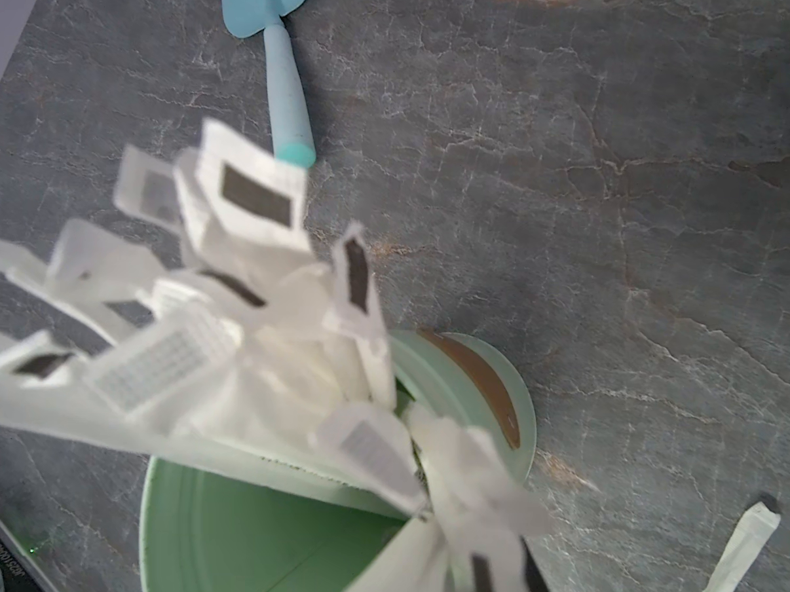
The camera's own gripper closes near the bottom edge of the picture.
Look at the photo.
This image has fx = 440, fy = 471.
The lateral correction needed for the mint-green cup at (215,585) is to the left.
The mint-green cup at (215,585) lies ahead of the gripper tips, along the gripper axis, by 29 mm.
